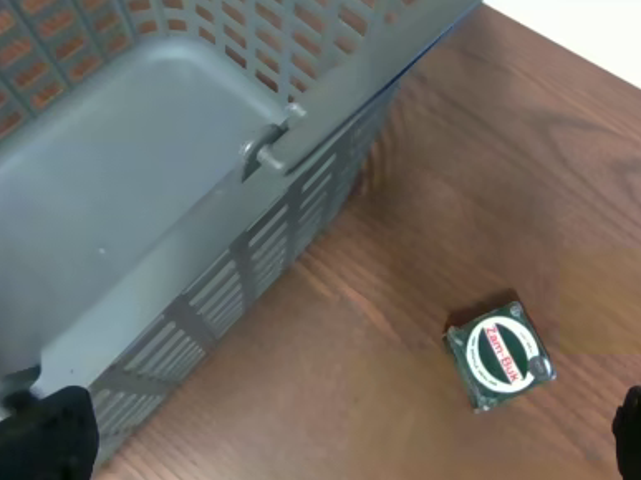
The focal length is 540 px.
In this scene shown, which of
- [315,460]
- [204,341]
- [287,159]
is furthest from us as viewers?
[315,460]

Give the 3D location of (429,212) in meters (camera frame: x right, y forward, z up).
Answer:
(0.094, 0.458, 0.024)

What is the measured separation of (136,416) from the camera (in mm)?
331

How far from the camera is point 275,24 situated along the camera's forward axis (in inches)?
15.56

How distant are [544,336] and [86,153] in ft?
1.33

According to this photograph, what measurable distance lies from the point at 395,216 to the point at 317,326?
11.5 cm

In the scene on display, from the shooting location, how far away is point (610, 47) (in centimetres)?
50.2

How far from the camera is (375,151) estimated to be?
1.569 ft

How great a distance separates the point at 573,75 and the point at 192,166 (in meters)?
0.38

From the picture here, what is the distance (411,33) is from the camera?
19.0 centimetres

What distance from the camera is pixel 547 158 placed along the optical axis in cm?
48.2

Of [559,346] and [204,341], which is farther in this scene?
[559,346]

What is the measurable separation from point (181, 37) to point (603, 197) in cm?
40.9

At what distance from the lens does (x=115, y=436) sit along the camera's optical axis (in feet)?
1.08

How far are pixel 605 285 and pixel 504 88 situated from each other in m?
0.21

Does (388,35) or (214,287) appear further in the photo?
(214,287)

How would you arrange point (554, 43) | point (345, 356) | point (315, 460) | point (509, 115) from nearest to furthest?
point (315, 460)
point (345, 356)
point (509, 115)
point (554, 43)

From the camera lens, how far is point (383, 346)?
41.7 centimetres

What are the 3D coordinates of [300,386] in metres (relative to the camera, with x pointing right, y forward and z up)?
(-0.014, 0.406, -0.109)

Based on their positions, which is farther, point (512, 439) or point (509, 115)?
point (509, 115)

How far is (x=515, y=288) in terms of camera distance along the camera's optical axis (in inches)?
17.20

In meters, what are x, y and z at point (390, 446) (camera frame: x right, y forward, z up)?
(0.051, 0.392, -0.150)

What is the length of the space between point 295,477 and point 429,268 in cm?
18.9
